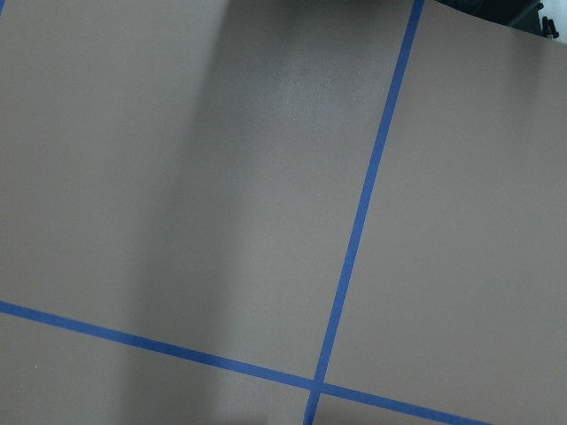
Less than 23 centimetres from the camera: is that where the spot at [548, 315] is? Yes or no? no
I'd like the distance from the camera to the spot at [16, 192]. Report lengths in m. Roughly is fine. The spot at [16, 192] sits about 0.39 metres away.
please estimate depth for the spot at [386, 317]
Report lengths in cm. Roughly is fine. Somewhere near 40 centimetres.
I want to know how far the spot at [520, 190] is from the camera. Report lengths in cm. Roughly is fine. 41 centimetres, roughly.
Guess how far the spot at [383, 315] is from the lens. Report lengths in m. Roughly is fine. Maybe 0.40 metres.
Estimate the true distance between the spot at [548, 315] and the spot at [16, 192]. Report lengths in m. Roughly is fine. Best guess: 0.54 metres.
